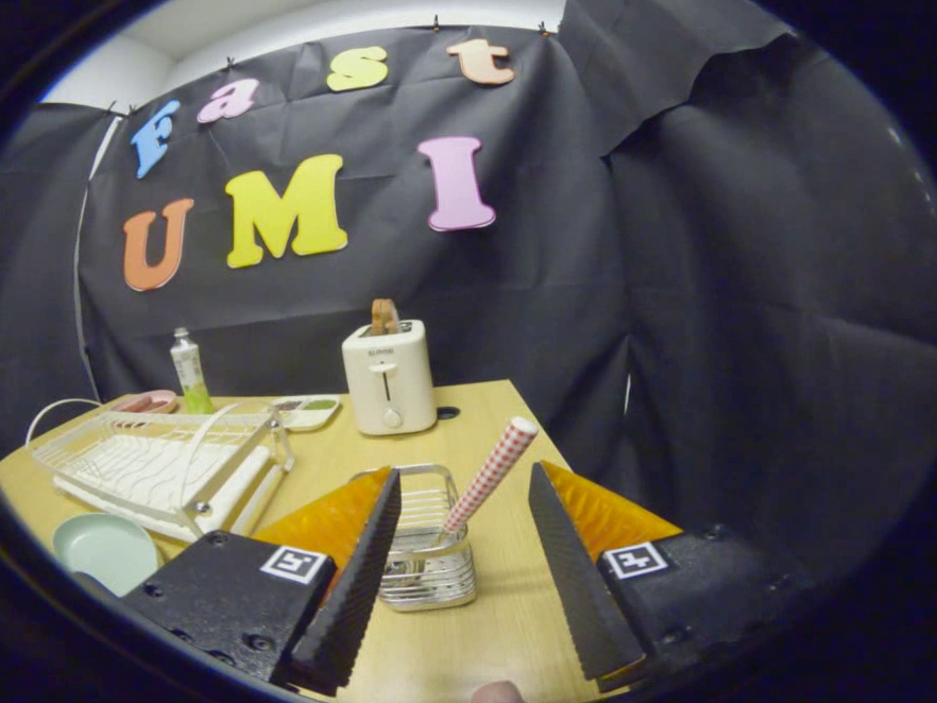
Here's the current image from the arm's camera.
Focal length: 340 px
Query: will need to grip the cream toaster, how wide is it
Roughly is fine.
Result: 12 centimeters
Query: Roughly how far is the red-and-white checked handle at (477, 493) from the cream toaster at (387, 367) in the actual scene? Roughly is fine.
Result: 33 centimeters
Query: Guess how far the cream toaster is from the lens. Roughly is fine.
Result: 46 centimeters
